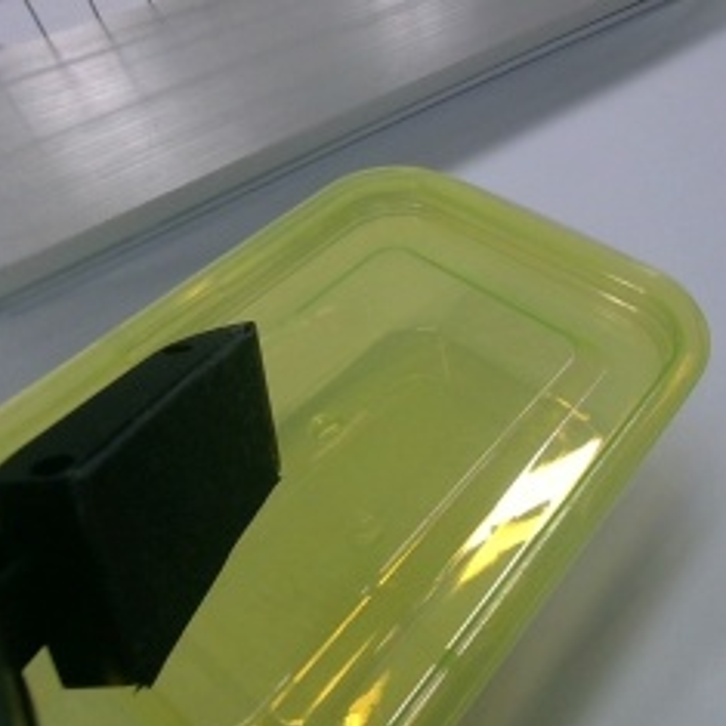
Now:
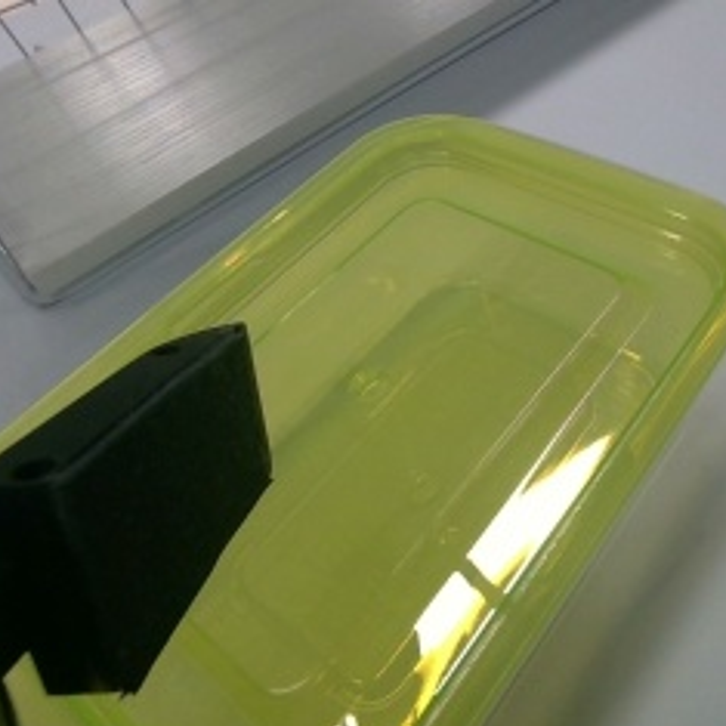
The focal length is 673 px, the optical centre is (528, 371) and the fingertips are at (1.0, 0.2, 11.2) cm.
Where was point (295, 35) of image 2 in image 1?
[270, 66]
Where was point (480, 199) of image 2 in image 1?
[444, 250]
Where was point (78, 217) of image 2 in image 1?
[28, 226]
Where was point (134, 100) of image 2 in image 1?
[98, 112]
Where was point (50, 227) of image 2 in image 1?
out of view
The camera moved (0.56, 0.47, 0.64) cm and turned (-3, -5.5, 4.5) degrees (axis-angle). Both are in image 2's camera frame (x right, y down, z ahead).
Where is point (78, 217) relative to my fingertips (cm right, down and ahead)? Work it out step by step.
In image 1: (28, 226)
Lens distortion: small
Without the rotation = (28, 226) rotated by (3, 5.5, -4.5) degrees = (107, 235)
Shift in x = 107 - 78 = 29 px
Pixels from centre = 107 - 528 = -421 px
Depth = (focal length × move right - pixels from centre × move ahead) / shift = (673 × 0.56 - (-421) × 0.64) / 29 = (376.88 - (-269.44)) / 29 = 646.32 / 29 = 22.3 cm
Right of the camera ≈ -15.1 cm
Down from the camera ≈ -5.1 cm
Offset = (right, down, depth) - fingertips = (-15.1, -5.1, 22.3) - (1.0, 0.2, 11.2) = (-16.1, -5.3, 11.1) cm
Between the fingers? no
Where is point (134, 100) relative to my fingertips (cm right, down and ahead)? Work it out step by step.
In image 1: (98, 112)
Lens distortion: small
Without the rotation = (98, 112) rotated by (3, 5.5, -4.5) degrees = (157, 118)
Shift in x = 157 - 134 = 23 px
Pixels from centre = 157 - 528 = -371 px
Depth = (focal length × move right - pixels from centre × move ahead) / shift = (673 × 0.56 - (-371) × 0.64) / 23 = (376.88 - (-237.44)) / 23 = 614.32 / 23 = 26.7 cm
Right of the camera ≈ -15.8 cm
Down from the camera ≈ -10.9 cm
Offset = (right, down, depth) - fingertips = (-15.8, -10.9, 26.7) - (1.0, 0.2, 11.2) = (-16.8, -11.1, 15.5) cm
Between the fingers? no
